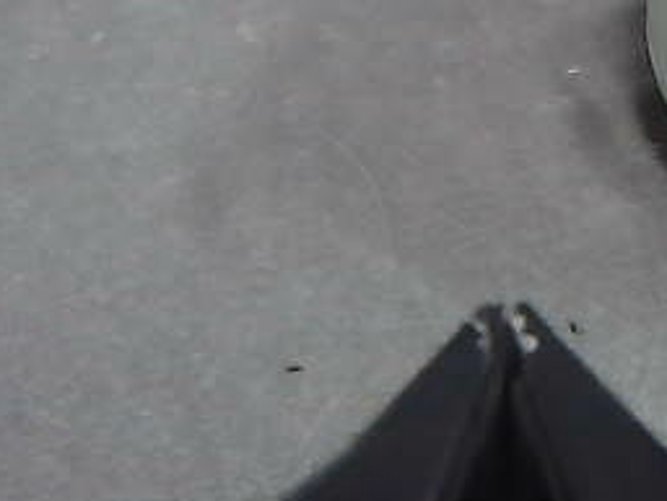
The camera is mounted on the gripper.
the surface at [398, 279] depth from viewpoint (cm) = 33.3
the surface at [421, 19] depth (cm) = 45.2
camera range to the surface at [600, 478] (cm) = 9.1
